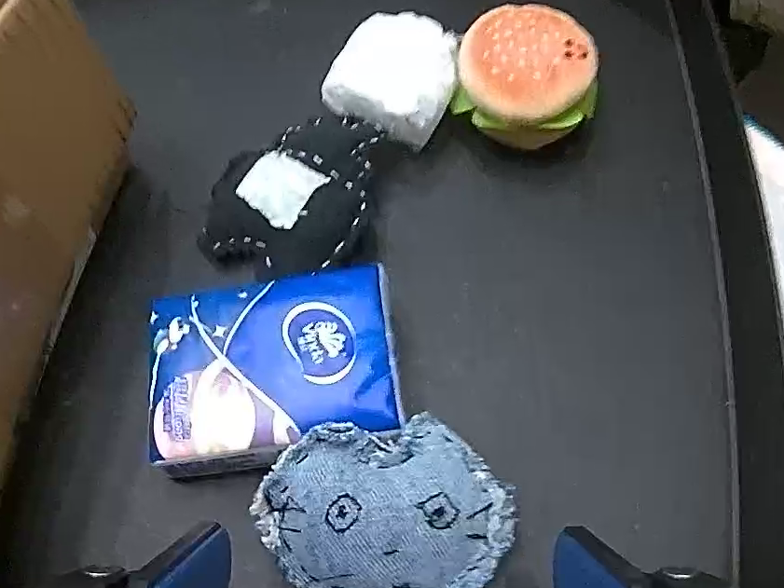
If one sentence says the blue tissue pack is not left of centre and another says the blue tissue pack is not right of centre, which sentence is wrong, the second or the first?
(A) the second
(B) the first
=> (B)
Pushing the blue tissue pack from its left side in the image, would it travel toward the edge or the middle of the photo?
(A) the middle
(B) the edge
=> (A)
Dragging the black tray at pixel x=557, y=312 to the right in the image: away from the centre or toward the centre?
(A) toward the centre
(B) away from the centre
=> (B)
